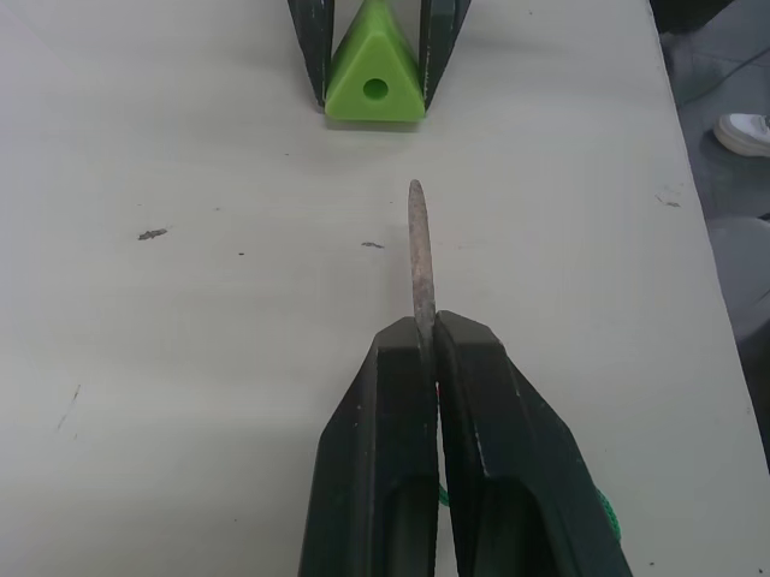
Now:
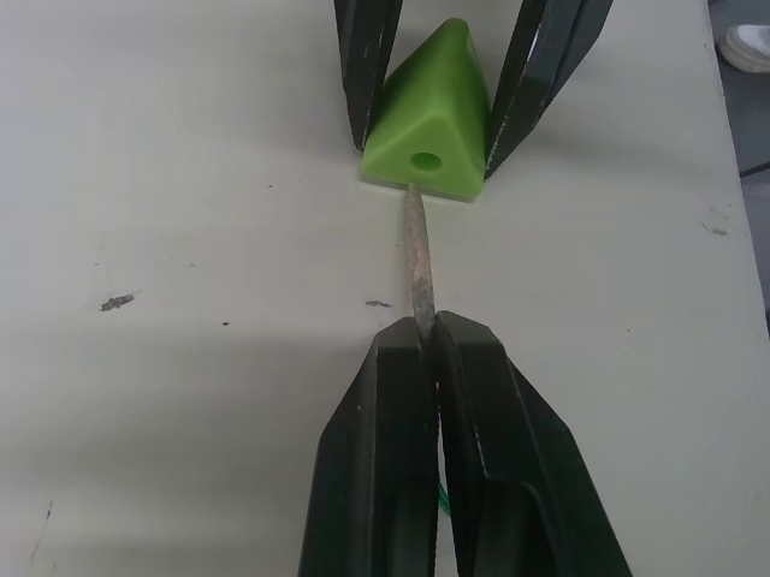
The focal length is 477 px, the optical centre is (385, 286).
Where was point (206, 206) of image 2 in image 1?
[232, 168]
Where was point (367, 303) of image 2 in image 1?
[362, 244]
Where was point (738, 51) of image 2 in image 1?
[729, 135]
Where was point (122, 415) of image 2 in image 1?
[146, 320]
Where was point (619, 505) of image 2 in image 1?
[584, 417]
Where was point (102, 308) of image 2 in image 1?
[140, 237]
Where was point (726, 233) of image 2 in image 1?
[678, 205]
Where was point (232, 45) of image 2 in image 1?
[263, 56]
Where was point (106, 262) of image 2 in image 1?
[146, 205]
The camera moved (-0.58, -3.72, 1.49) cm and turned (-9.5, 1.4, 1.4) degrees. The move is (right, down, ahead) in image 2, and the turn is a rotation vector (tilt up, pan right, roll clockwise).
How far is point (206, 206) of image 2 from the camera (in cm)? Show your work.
Match in image 1: (232, 168)
Lens distortion: small
Corrected for the turn = (232, 168) rotated by (9.5, -1.4, -1.4) degrees = (206, 82)
Disparity in y = 82 − 206 = -124 px
Pixels from centre = 82 − 286 = -204 px
Depth = (focal length × move down − pixels from centre × move ahead) ÷ disparity = (477 × (-3.72) − (-204) × 1.49) ÷ (-124) = (-1774.44 − (-303.96)) ÷ (-124) = -1470.48 ÷ (-124) = 11.9 cm
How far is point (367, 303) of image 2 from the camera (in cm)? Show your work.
Match in image 1: (362, 244)
Lens distortion: small
Corrected for the turn = (362, 244) rotated by (9.5, -1.4, -1.4) degrees = (347, 163)
Disparity in y = 163 − 303 = -140 px
Pixels from centre = 163 − 286 = -123 px
Depth = (focal length × move down − pixels from centre × move ahead) ÷ disparity = (477 × (-3.72) − (-123) × 1.49) ÷ (-140) = (-1774.44 − (-183.27)) ÷ (-140) = -1591.17 ÷ (-140) = 11.4 cm
